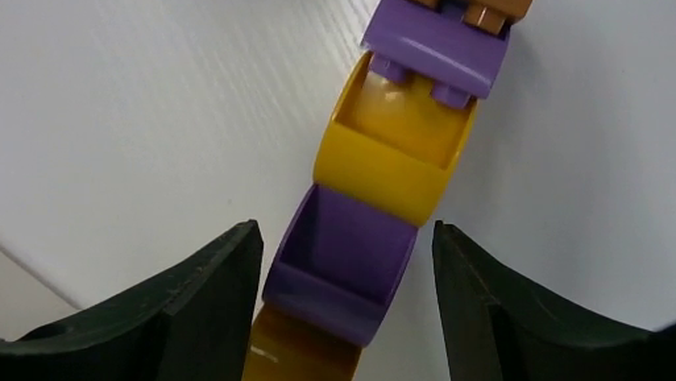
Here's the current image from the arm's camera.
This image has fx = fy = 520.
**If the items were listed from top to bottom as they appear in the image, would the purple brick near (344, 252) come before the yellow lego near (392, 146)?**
no

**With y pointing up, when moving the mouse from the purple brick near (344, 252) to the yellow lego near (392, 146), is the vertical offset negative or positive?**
positive

